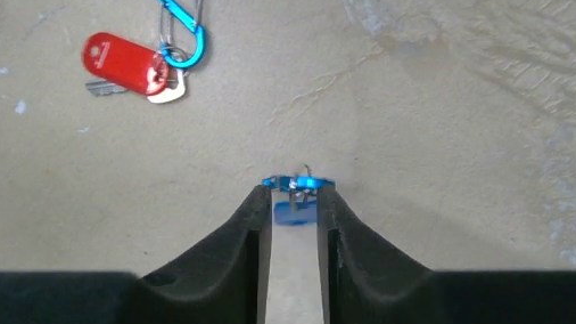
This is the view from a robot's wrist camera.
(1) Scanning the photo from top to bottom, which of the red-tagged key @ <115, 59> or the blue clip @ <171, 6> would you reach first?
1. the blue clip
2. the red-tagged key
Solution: 1. the blue clip
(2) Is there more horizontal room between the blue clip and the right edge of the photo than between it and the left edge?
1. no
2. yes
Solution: 2. yes
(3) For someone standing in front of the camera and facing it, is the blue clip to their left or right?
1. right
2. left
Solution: 1. right
